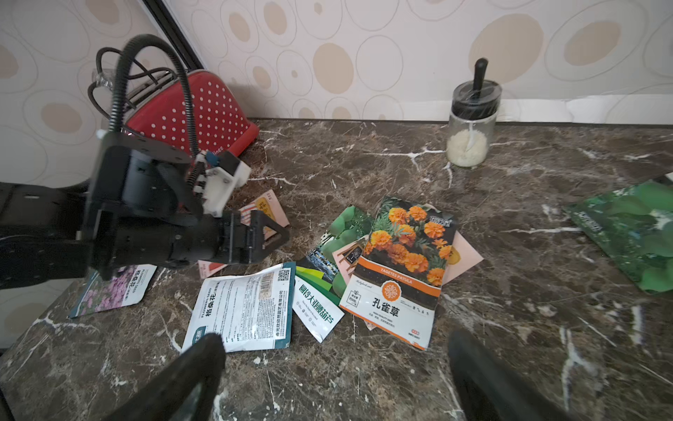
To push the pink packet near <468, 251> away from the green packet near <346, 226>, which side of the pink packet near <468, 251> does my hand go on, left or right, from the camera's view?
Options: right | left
left
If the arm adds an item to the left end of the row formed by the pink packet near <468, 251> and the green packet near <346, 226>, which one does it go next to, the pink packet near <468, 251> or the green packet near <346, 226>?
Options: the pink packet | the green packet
the green packet
